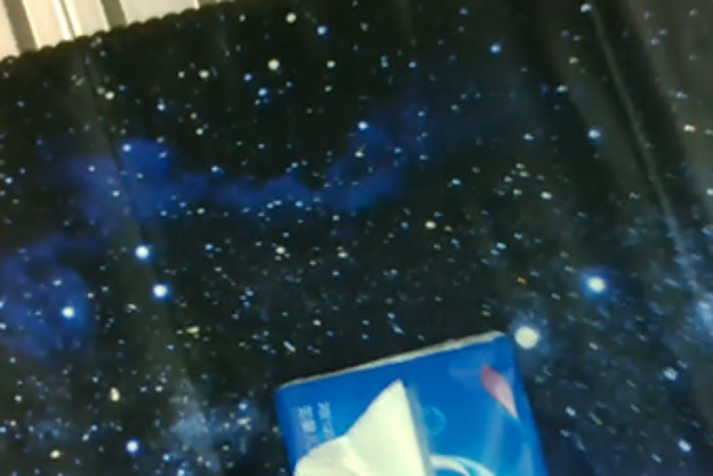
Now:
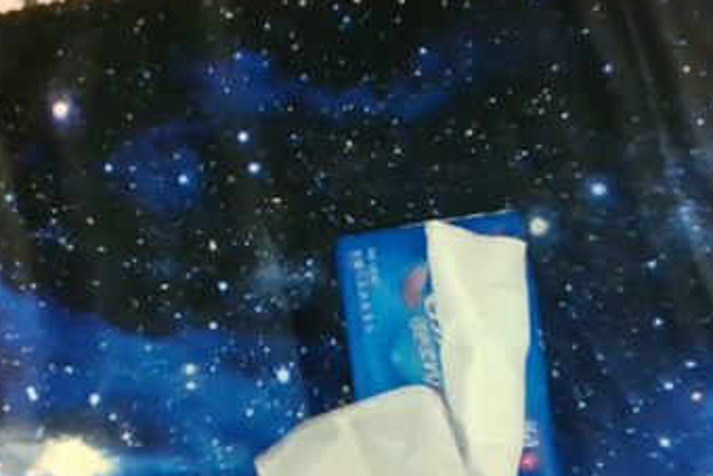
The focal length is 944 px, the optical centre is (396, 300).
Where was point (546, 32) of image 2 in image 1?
[514, 93]
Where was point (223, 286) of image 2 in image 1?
[132, 446]
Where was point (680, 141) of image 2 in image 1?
[690, 220]
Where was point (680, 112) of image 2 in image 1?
[687, 183]
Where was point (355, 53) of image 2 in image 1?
[278, 134]
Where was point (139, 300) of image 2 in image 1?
out of view
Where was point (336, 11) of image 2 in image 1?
[248, 82]
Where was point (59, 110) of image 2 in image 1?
out of view
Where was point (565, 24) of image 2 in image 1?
[536, 81]
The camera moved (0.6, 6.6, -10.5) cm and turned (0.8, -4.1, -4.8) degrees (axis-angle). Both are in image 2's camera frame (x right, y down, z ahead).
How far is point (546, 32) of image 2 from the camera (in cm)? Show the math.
Same point in image 1: (514, 93)
Lens distortion: small
With the camera's turn undone = (514, 93) rotated by (-0.8, 4.1, 4.8) degrees = (599, 118)
Shift in y = 118 - 32 = 86 px
Pixels from centre = 118 - 300 = -182 px
Depth = (focal length * move down - pixels from centre * move ahead) / shift = (944 * 6.6 - (-182) * (-10.5)) / 86 = (6230.4 - 1911) / 86 = 4319.4 / 86 = 50.2 cm
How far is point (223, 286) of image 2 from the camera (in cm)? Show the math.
Same point in image 1: (132, 446)
Lens distortion: small
With the camera's turn undone = (132, 446) rotated by (-0.8, 4.1, 4.8) degrees = (191, 437)
Shift in y = 437 - 286 = 151 px
Pixels from centre = 437 - 300 = 137 px
Depth = (focal length * move down - pixels from centre * move ahead) / shift = (944 * 6.6 - 137 * (-10.5)) / 151 = (6230.4 - (-1438.5)) / 151 = 7668.9 / 151 = 50.8 cm
